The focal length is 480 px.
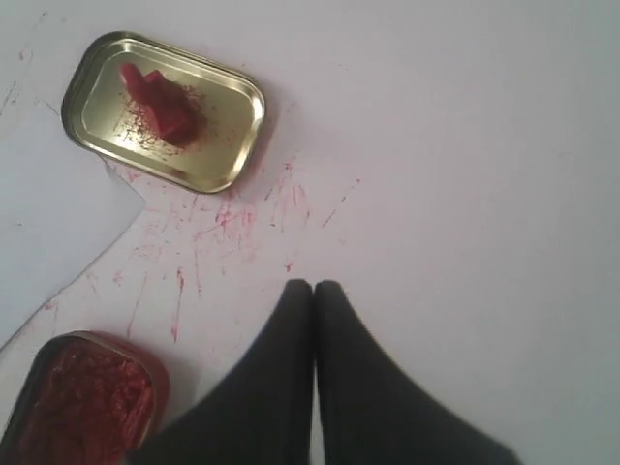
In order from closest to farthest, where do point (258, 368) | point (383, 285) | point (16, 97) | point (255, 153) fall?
point (258, 368) < point (383, 285) < point (255, 153) < point (16, 97)

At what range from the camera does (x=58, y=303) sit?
1.026ft

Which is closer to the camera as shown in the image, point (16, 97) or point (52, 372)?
point (52, 372)

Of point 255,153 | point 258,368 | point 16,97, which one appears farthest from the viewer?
point 16,97

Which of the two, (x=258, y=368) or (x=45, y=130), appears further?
(x=45, y=130)

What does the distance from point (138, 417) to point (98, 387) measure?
32 mm

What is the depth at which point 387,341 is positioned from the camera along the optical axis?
0.289 m

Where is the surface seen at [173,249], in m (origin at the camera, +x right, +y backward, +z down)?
(-0.088, -0.310, 0.024)

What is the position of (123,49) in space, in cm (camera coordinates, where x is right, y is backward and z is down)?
(-12.8, -33.3, -11.2)

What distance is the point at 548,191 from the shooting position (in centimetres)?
29.3

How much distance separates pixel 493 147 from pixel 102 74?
266 millimetres

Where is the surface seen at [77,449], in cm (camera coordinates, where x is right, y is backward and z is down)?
(-14.2, -29.4, 14.4)

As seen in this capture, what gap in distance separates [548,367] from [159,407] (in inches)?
9.01

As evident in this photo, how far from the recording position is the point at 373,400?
7.3 centimetres

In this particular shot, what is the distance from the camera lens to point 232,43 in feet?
1.080

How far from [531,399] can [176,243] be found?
0.233 m

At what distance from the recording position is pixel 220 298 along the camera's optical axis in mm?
303

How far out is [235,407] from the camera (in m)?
0.071

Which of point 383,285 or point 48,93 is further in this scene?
point 48,93

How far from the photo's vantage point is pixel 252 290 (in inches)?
11.87

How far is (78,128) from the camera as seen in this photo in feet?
1.070

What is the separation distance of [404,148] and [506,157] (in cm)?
6.2

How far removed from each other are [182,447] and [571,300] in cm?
27.9
